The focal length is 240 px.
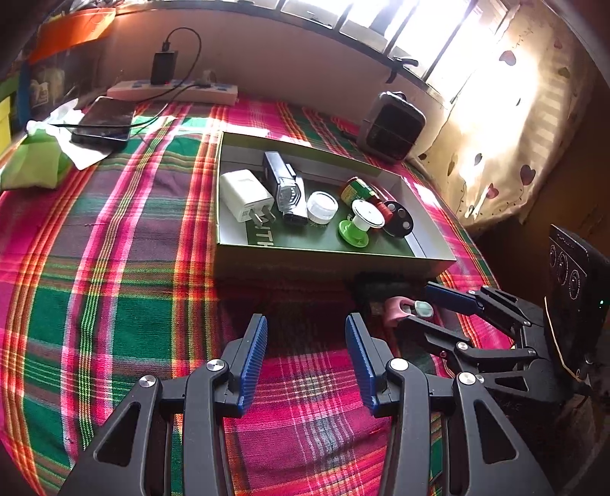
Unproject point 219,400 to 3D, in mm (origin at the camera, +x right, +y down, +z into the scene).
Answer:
(-29, 47, 65)

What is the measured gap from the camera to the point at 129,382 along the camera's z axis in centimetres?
8.6

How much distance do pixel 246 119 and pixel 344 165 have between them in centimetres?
18.4

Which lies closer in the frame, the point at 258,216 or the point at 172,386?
the point at 172,386

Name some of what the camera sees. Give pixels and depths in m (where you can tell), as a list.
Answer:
- power strip (171, 89): 0.274 m
- phone (108, 113)
- holder (403, 307): 0.170 m
- green tissue pack (34, 163)
- box (331, 253): 0.148 m

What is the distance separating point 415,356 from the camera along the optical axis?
6.65 inches

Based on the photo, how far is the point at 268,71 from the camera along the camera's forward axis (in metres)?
0.40

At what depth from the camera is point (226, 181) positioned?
0.566ft

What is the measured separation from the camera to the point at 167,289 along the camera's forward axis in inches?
5.01

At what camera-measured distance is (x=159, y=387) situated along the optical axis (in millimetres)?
63

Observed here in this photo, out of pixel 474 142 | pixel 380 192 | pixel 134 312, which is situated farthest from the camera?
pixel 474 142

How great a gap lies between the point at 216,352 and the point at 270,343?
0.03 metres

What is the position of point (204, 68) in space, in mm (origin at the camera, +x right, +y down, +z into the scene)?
(-219, -417, 350)

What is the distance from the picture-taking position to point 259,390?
115 mm

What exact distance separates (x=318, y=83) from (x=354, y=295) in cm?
51.3

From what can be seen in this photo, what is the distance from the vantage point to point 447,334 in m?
0.13

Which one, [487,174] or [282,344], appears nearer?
[282,344]

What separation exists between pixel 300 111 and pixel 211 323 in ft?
1.62
